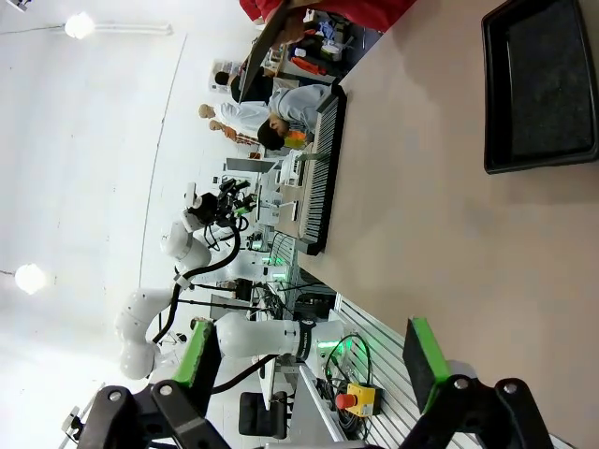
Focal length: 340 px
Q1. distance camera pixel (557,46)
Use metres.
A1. The depth is 0.205 metres.

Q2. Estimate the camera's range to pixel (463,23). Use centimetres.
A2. Pixel (463,23) sits about 36.6 centimetres away.

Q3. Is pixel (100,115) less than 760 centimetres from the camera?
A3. yes

